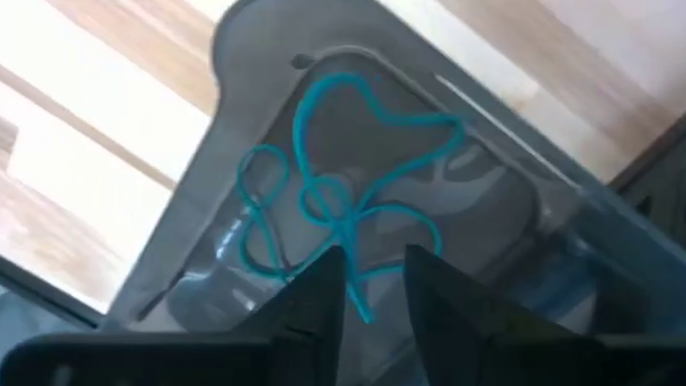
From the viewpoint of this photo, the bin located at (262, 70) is 6.0 inches away.
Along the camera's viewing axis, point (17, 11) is 6.0 inches out.
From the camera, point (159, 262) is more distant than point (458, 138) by 1.6 inches.
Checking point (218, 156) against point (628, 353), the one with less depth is point (628, 353).
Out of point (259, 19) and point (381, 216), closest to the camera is point (259, 19).
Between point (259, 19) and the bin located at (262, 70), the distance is 0.8 inches.
